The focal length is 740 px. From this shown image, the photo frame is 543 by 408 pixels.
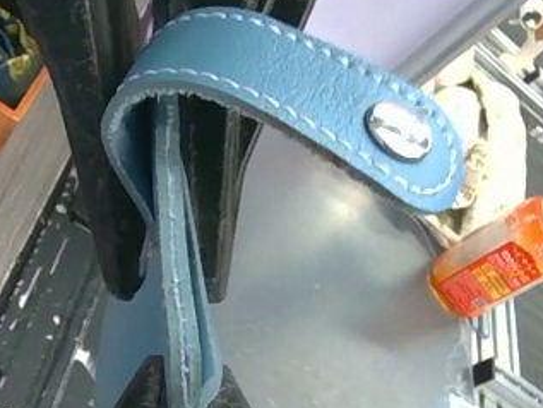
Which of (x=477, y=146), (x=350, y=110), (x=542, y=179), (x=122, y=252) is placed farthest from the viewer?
(x=542, y=179)

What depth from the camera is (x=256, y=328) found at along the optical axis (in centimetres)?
66.8

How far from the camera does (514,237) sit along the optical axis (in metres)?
0.81

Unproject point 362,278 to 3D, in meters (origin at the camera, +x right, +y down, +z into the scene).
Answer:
(0.097, 0.083, 0.819)

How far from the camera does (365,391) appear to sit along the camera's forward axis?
0.72m

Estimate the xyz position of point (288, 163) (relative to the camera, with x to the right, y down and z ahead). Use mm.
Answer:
(17, -43, 846)

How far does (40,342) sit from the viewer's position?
0.52m

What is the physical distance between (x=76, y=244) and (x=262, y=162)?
0.923 feet

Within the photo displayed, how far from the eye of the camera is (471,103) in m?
0.99

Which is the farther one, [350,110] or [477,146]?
[477,146]

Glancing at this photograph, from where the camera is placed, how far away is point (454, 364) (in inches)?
33.24

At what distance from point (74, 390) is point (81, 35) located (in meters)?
0.44

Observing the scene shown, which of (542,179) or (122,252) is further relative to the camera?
(542,179)

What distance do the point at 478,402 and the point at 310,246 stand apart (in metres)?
0.27

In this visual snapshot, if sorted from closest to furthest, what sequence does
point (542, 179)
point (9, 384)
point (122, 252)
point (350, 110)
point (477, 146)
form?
point (350, 110) < point (122, 252) < point (9, 384) < point (477, 146) < point (542, 179)

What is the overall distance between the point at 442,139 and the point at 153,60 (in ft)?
0.13

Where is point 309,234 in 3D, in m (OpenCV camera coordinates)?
(0.038, 0.033, 0.798)

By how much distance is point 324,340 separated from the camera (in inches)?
28.44

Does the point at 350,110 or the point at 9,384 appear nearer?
the point at 350,110

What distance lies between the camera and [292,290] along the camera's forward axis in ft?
2.39

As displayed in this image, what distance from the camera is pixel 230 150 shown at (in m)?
0.12

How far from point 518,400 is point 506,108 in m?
0.39

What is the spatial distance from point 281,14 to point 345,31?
0.77 m
